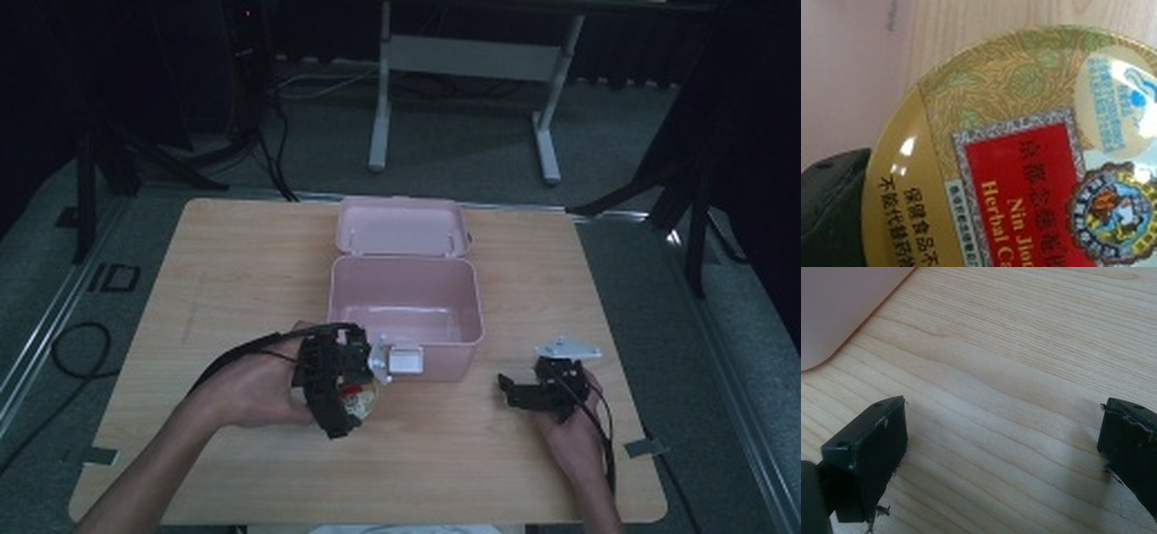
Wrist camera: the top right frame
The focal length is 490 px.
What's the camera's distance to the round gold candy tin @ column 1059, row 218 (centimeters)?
Approx. 8.2 centimeters.
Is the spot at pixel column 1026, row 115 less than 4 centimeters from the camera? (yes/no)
No.
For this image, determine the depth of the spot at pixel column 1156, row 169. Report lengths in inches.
Approx. 3.2 inches.
